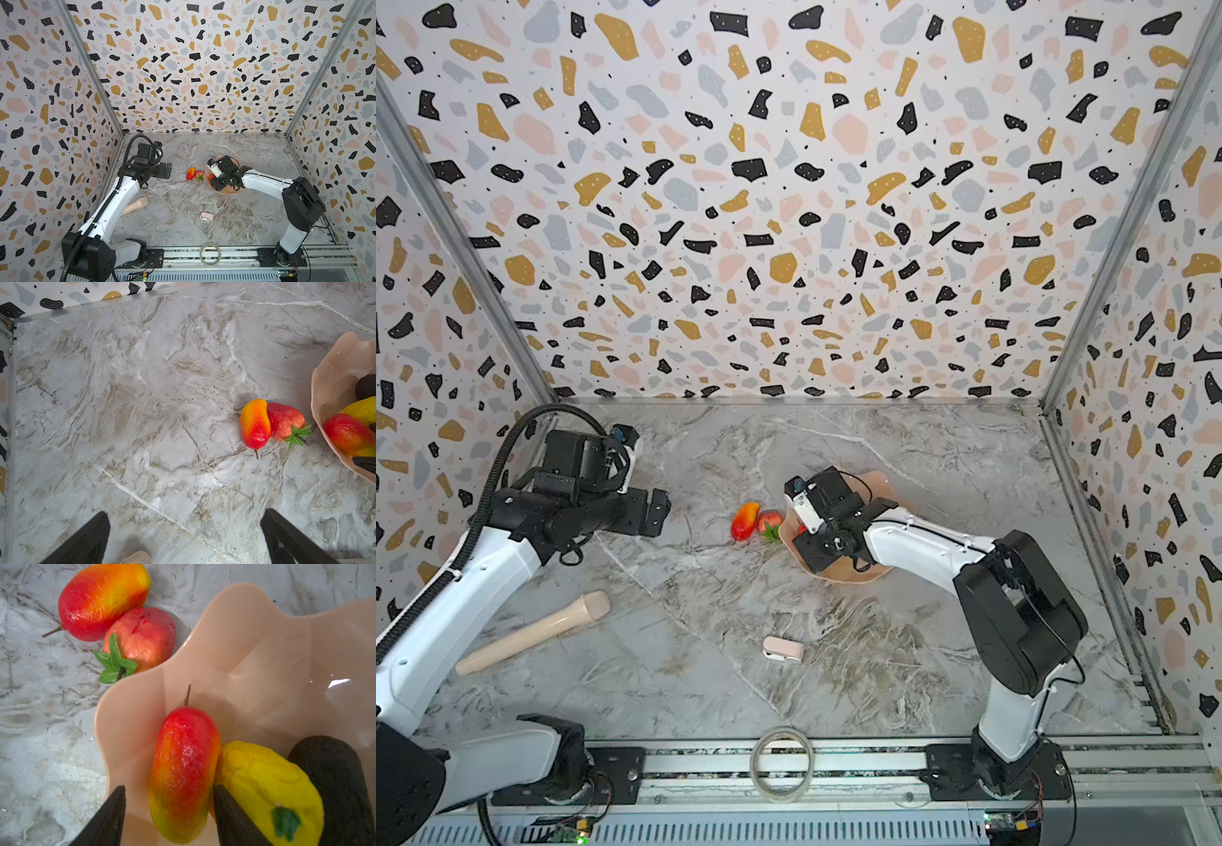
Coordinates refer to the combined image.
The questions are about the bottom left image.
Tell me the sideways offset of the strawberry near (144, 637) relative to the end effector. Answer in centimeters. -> 2.0 centimeters left
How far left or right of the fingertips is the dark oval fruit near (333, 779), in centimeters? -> 10.9 centimeters right
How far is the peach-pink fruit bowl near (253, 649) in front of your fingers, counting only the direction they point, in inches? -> 2.4 inches
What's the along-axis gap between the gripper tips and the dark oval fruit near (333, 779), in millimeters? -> 12 millimeters
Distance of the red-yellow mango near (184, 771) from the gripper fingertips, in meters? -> 0.019 meters
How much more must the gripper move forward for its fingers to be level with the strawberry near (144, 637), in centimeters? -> 5.7 centimeters
